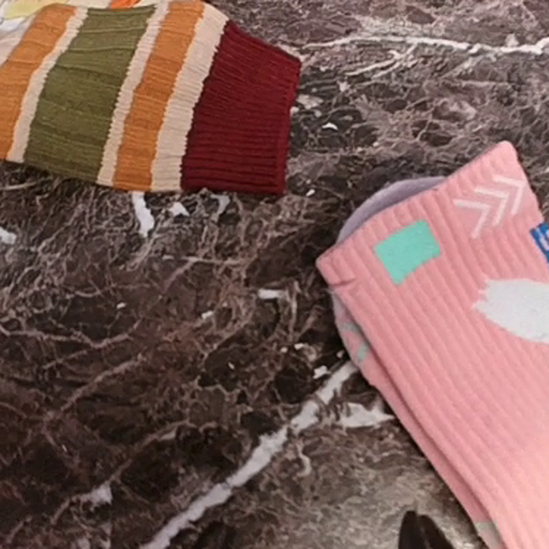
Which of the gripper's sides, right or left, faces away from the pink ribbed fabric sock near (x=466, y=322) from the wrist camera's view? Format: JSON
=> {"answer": "left"}
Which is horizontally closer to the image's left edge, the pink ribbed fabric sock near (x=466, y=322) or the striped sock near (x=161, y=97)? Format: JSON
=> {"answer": "the striped sock"}
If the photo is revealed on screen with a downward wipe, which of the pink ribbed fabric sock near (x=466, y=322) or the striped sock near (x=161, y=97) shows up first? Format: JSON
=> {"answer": "the striped sock"}
